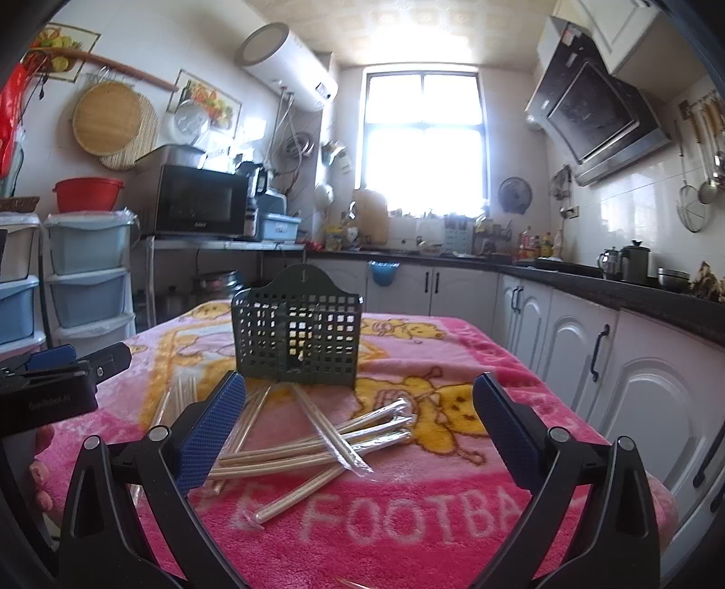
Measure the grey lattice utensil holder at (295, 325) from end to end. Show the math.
Real span ≈ 17.1 cm
Endpoints: (290, 380), (300, 264)
Span in pixels = √((300 − 290)² + (380 − 264)²) = 116 px
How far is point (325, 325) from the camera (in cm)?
35.3
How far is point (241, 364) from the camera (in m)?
0.361
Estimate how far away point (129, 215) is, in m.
0.625
